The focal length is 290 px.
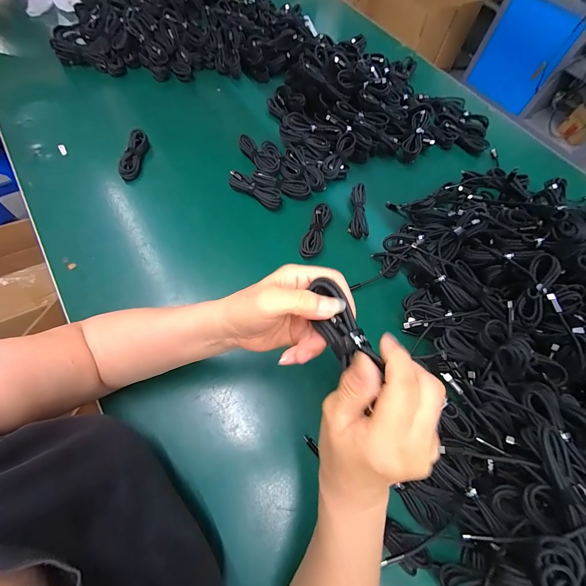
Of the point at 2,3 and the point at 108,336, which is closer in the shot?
the point at 108,336

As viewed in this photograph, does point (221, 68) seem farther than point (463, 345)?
Yes

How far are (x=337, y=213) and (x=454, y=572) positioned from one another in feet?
1.67

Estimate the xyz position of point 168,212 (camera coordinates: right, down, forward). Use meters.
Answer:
(-0.247, -0.160, 0.569)

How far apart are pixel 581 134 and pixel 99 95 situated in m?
2.34

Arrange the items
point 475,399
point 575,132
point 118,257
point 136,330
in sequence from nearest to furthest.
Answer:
point 136,330, point 475,399, point 118,257, point 575,132

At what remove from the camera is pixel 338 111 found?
592 mm

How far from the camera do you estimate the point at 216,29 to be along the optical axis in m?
0.71

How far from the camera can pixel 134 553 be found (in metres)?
0.22

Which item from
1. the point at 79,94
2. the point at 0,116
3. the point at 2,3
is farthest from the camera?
the point at 2,3

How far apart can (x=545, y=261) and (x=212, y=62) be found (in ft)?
2.67

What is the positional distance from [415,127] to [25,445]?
760 mm

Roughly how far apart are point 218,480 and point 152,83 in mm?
819

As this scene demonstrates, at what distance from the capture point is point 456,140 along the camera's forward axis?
634 mm

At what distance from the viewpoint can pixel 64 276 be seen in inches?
17.30

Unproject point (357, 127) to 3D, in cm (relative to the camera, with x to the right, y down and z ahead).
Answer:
(13.0, -33.1, 57.3)

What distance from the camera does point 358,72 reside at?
0.58 meters

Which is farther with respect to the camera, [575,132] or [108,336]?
[575,132]

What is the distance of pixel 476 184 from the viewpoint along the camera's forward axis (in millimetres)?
541

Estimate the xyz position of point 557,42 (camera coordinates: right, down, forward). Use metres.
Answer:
(1.453, -1.377, 1.576)

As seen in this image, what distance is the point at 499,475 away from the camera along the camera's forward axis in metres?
0.33

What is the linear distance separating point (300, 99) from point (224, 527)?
29.06 inches

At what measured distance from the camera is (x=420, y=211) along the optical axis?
520 millimetres
